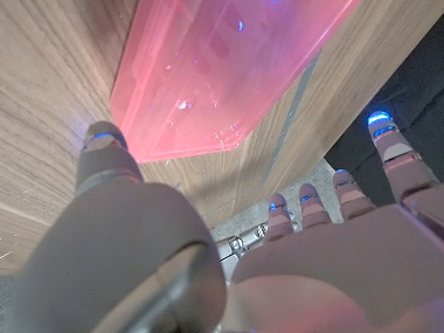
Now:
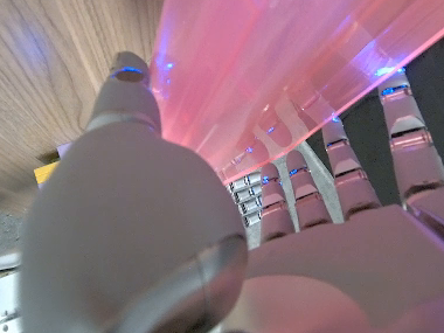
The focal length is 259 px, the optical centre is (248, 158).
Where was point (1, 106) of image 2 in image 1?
[60, 211]
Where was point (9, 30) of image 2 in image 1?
[63, 165]
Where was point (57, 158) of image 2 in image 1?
hidden
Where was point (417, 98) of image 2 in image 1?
out of view
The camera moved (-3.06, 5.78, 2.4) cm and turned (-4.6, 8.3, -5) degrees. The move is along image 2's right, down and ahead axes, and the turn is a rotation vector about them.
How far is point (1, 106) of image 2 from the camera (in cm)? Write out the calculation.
Match in image 1: (60, 211)
Lens distortion: small, but non-square pixels can throw off triangulation
Depth by eye ≈ 25.1 cm
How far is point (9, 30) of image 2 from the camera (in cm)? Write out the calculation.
Match in image 1: (63, 165)
Lens distortion: small, but non-square pixels can throw off triangulation
Depth by eye ≈ 19.3 cm
